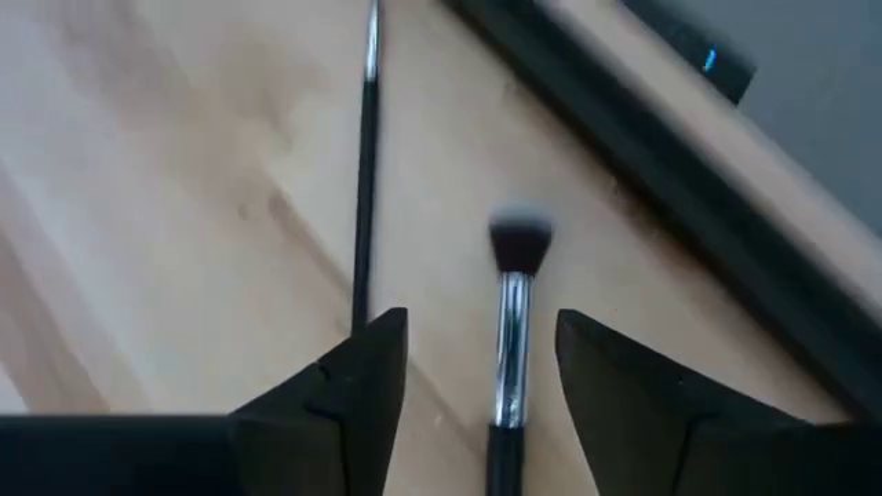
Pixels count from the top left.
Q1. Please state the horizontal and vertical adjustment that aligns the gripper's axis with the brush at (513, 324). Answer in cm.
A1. 1.5 centimetres to the right, 2.5 centimetres down

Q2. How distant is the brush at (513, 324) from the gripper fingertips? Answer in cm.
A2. about 5.3 centimetres

